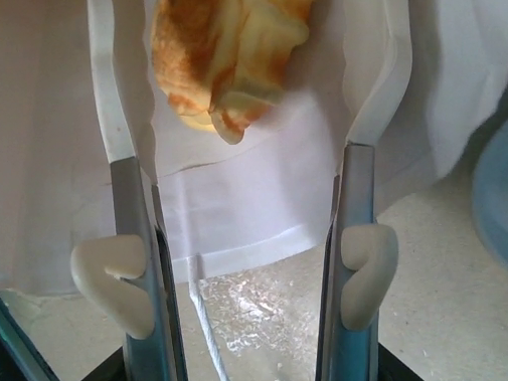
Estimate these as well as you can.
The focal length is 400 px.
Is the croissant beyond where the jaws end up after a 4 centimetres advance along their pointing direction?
Yep.

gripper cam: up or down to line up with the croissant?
up

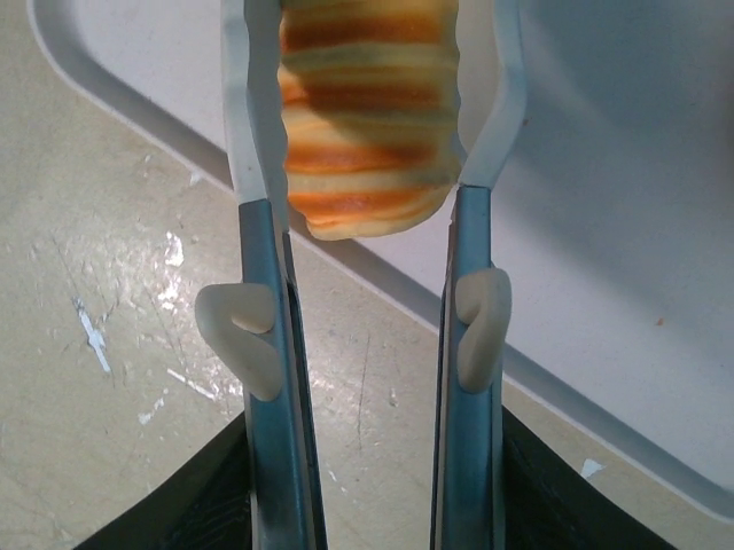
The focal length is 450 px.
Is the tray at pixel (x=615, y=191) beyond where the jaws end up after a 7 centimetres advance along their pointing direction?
Yep.

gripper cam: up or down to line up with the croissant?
up

